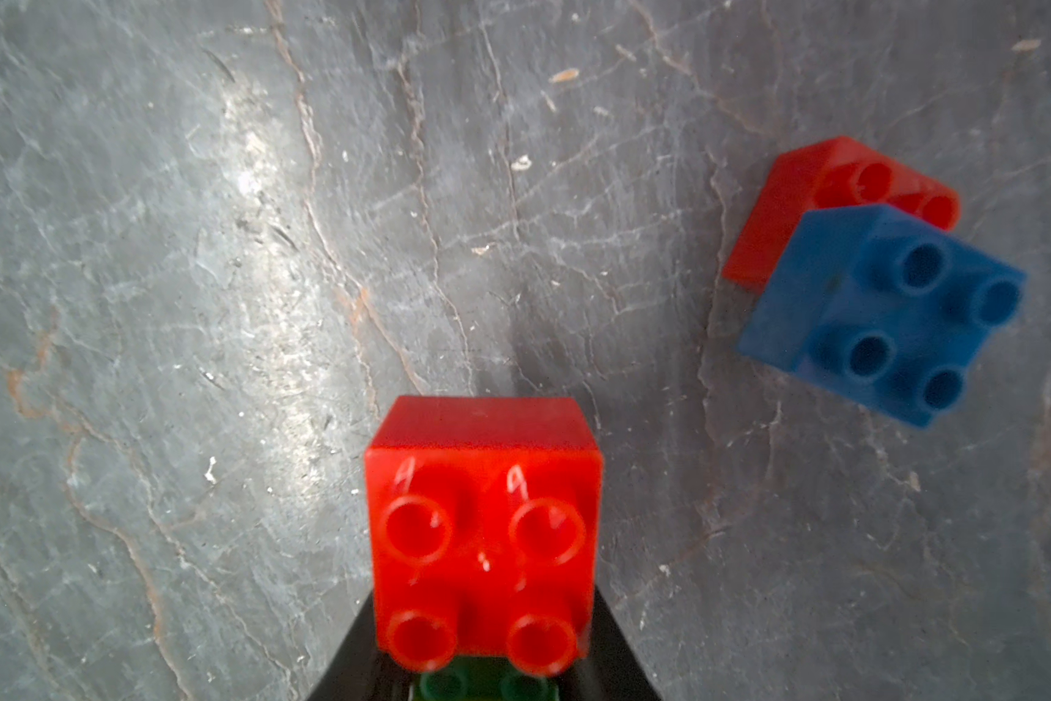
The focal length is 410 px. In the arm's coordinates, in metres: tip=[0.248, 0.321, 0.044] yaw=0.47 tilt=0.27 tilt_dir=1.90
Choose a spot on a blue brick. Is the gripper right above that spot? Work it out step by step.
Blue brick: at (885, 301)
Where the gripper would land: (481, 592)
Gap right in the image ~ 0.075 m
Gap up in the image ~ 0.064 m
Image right, in the arm's axes = (cos(yaw), sin(yaw)) = (cos(0.47), sin(0.47)) = (0.892, 0.453)
Image up, in the arm's axes = (-sin(yaw), cos(yaw)) = (-0.453, 0.892)
Move = gap right * image right + gap up * image up = 0.075 * (0.892, 0.453) + 0.064 * (-0.453, 0.892) = (0.038, 0.091) m
Goal = tip + move = (0.248, 0.321) + (0.038, 0.091) = (0.286, 0.412) m
Distance to move = sqrt(0.038**2 + 0.091**2) = 0.099 m
Lined up (within 0.02 m)? 0.099 >= 0.02, so no
